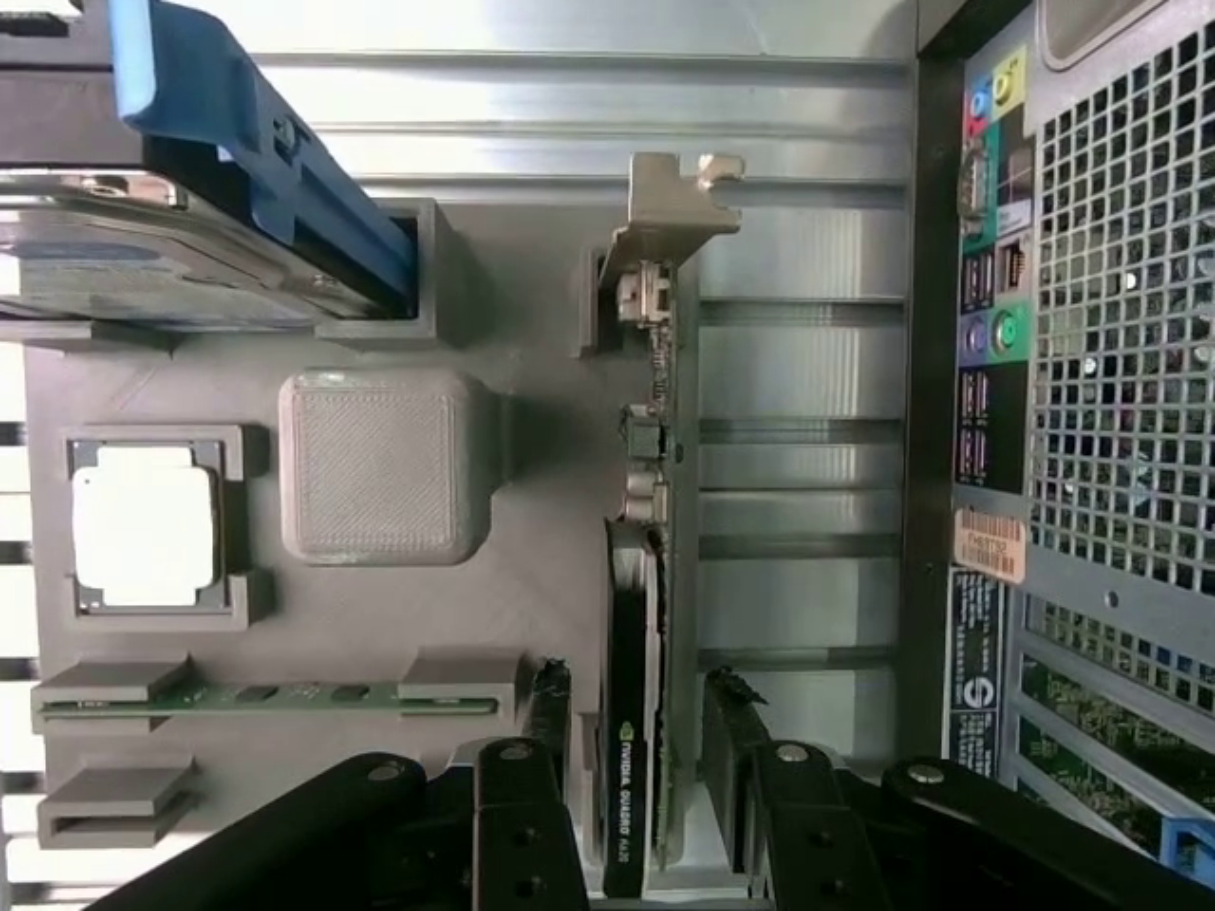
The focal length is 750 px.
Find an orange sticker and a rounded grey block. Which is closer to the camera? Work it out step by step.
Orange sticker: at (986, 549), depth ≈ 22.1 cm
Rounded grey block: at (388, 467), depth ≈ 10.6 cm
Compare the depths: 10.6 < 22.1
Closer to the camera: rounded grey block
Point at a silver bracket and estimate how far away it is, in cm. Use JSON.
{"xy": [669, 221], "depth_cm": 12.6}
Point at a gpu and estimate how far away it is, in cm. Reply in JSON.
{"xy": [638, 568], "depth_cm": 17.6}
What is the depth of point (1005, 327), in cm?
21.3
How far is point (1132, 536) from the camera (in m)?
0.16
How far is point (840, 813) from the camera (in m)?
0.09
